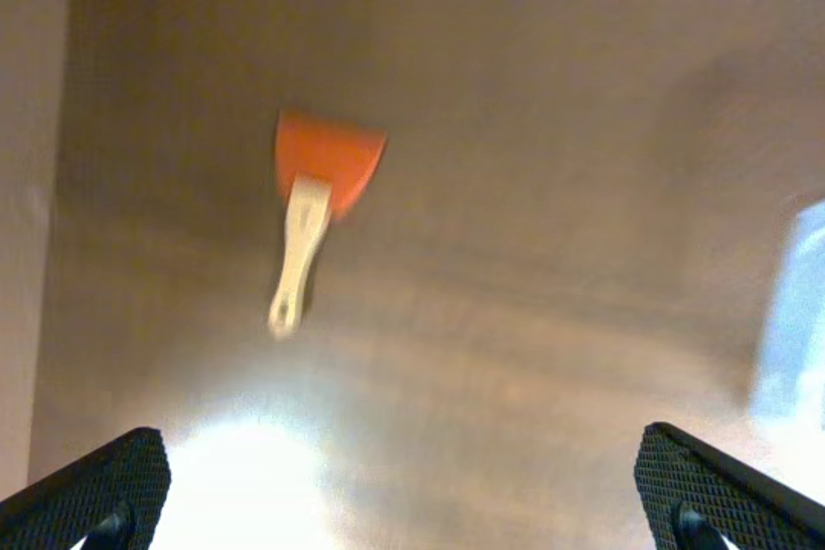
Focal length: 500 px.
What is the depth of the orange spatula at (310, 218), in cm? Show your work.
True span ~ 19.5 cm
Endpoints: (282, 338), (333, 124)
Apparent span = sqrt((333 - 282)**2 + (338 - 124)**2) = 220 px
Depth = focal length * true span / apparent span = 500 * 19.5 / 220 = 44.3 cm
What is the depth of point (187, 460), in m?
0.491
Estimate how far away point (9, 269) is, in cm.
48.3
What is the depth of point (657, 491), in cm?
8.9
